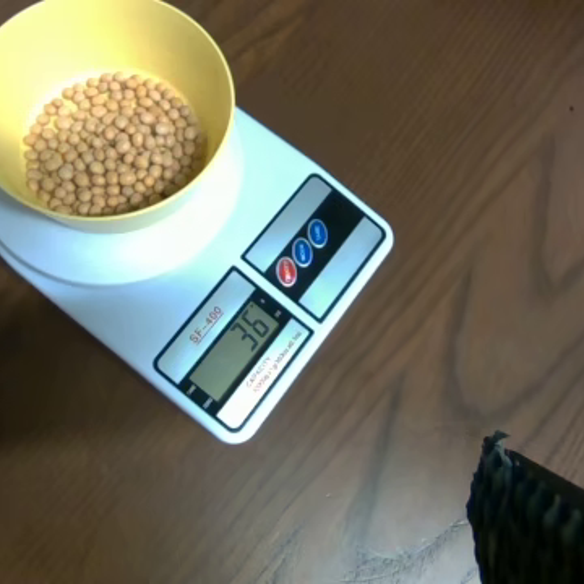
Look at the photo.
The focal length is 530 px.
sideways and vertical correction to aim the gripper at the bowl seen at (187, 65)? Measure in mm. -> Left 22 mm, then up 58 mm.
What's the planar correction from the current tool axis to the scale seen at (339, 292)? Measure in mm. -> Right 59 mm, then down 54 mm.
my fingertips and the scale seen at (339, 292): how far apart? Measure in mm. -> Approx. 203 mm.
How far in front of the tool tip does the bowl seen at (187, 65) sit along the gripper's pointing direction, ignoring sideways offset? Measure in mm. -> Approx. 216 mm.
